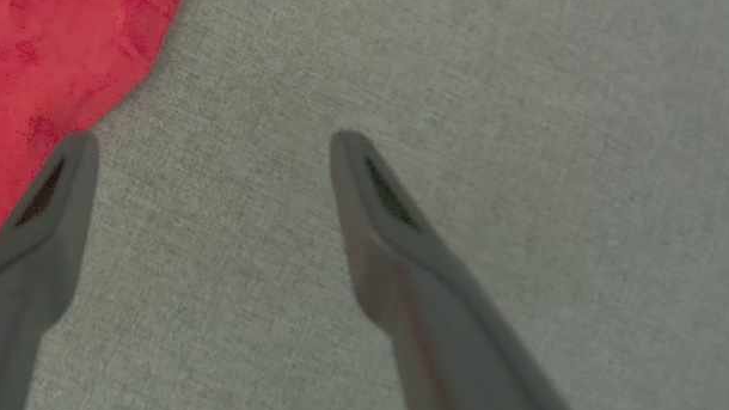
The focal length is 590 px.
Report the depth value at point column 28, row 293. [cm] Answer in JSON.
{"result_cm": 6.9}
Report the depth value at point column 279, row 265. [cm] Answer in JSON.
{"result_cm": 19.3}
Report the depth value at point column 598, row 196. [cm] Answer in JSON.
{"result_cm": 23.7}
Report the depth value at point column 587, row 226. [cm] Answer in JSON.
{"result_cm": 23.5}
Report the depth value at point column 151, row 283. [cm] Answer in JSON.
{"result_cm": 17.9}
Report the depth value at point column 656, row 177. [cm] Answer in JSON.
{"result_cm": 24.6}
